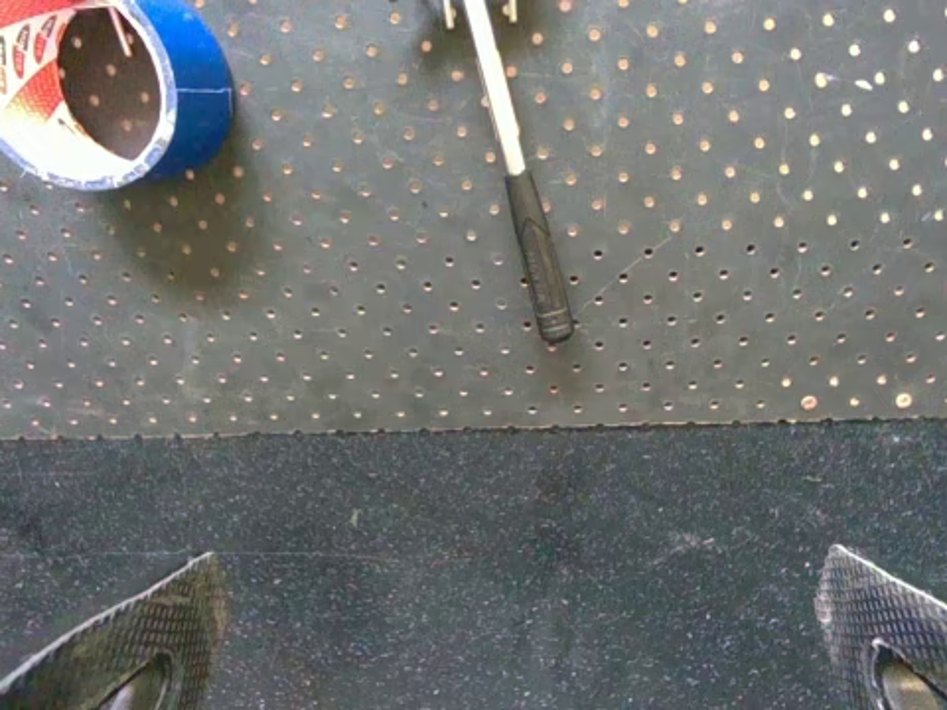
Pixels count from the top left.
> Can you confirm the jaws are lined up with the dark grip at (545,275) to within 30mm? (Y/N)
N.
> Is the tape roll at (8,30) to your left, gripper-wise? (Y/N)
Y.
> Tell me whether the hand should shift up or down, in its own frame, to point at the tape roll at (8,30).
up
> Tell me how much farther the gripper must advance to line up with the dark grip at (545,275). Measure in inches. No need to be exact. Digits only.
9
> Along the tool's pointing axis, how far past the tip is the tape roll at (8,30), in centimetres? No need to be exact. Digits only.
23
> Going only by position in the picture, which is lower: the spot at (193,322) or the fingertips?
The fingertips.
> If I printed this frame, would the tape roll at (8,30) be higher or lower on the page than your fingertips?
Higher.
